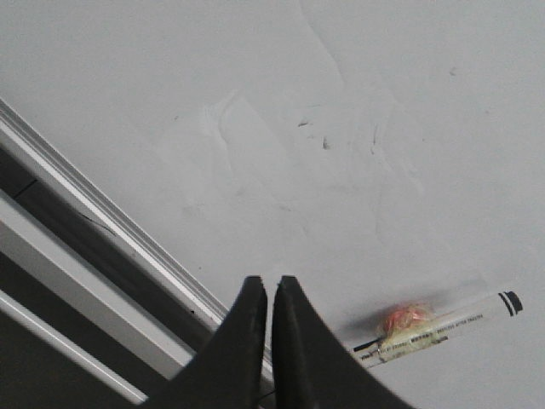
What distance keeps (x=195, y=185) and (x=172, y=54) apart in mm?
73

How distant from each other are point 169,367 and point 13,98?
204 millimetres

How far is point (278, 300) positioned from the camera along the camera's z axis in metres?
0.098

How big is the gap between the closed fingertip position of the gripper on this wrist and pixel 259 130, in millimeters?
128

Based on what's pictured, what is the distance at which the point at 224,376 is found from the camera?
0.068m

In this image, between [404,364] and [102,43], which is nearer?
[102,43]

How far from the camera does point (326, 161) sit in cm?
23.7

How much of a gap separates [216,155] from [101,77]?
69mm

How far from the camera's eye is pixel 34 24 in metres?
0.201

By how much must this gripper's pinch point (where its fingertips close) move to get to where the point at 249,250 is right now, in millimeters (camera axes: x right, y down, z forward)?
(-14, 6, 147)

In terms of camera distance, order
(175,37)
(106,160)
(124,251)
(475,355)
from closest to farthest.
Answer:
(175,37), (106,160), (124,251), (475,355)

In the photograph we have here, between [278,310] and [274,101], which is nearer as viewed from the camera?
[278,310]

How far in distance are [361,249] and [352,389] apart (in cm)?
20.5

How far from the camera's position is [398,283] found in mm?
280

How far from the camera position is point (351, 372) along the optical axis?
0.232ft

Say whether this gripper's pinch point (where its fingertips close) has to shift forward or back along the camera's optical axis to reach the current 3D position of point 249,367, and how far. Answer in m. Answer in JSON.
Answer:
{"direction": "back", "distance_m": 0.045}

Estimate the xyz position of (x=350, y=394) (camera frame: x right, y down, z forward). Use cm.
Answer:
(1.2, 3.1, 6.4)

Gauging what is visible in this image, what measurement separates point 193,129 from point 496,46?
0.525 ft

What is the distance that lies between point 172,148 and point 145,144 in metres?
0.015

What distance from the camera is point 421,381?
324 mm

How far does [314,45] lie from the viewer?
0.684ft

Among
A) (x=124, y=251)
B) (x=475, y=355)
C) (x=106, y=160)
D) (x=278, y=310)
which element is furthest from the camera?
(x=475, y=355)

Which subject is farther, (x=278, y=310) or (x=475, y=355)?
(x=475, y=355)

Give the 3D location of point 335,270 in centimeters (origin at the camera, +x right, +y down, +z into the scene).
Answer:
(4.1, 5.4, 27.3)

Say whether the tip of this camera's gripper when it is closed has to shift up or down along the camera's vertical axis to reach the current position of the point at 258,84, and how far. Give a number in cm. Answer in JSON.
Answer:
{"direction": "up", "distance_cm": 8.6}

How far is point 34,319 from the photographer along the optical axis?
11.51 inches

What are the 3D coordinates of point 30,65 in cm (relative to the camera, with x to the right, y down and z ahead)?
(-12.0, -6.0, 20.9)
